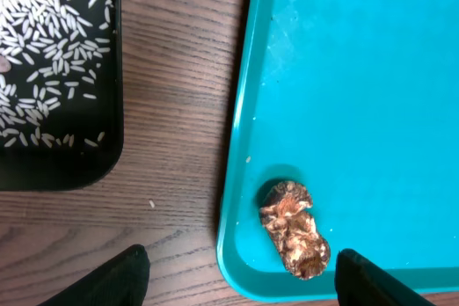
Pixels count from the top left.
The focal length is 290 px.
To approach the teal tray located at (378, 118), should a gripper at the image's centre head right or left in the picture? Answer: Right
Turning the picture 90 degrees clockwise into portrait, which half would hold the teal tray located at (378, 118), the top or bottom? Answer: Bottom
